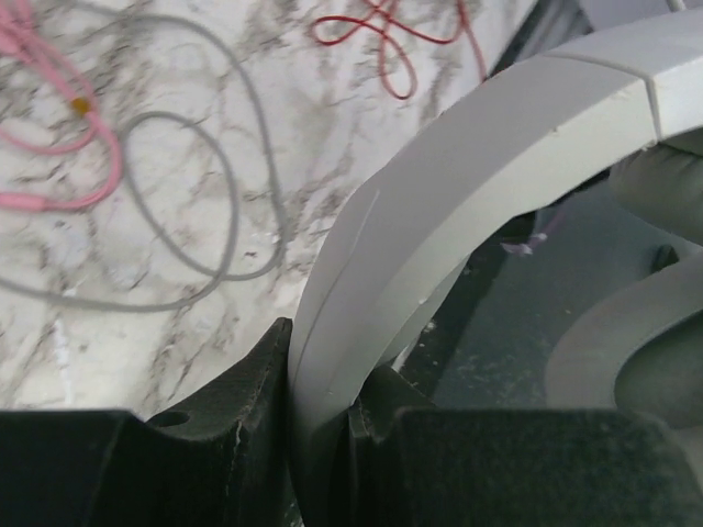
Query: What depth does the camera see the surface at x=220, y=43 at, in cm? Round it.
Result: 38 centimetres or so.
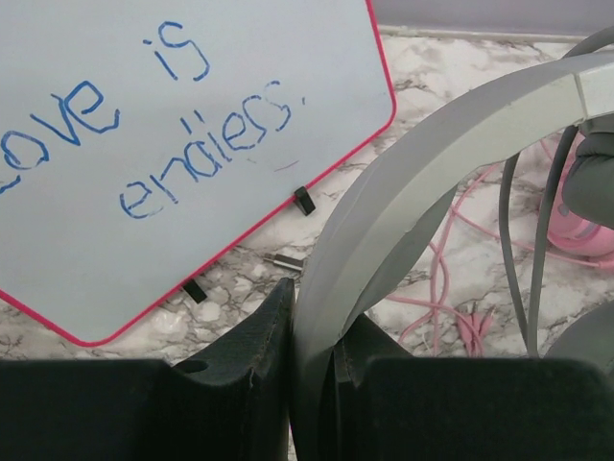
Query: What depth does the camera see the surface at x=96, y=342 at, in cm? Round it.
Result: 41 centimetres or so.
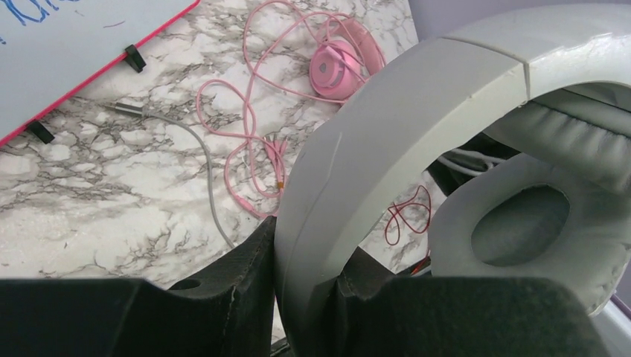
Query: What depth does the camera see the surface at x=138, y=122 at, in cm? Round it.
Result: 46 centimetres or so.
